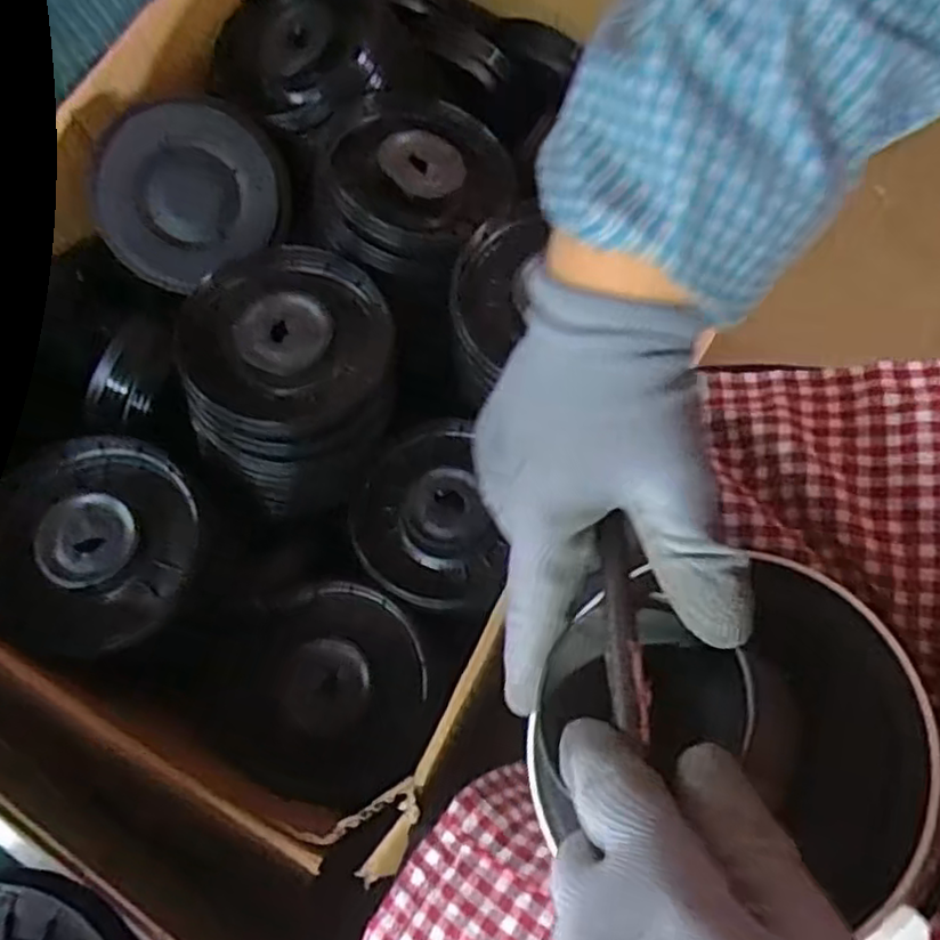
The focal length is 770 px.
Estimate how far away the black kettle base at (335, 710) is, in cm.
52.5
